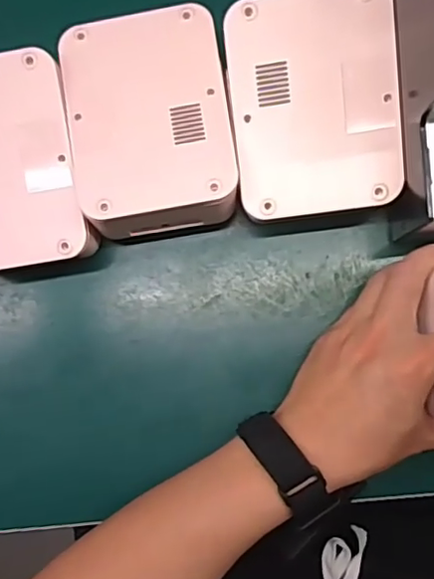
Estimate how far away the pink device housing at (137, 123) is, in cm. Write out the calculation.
Opposite edges: (130, 14), (165, 232)
Real size ≈ 14.5 cm
Size in the image = √((165 − 130)² + (232 − 14)²) = 221 px
Focal length ≈ 570 px
Depth = focal length × real size / size in the image = 570 × 14.5 / 221 = 37.4 cm
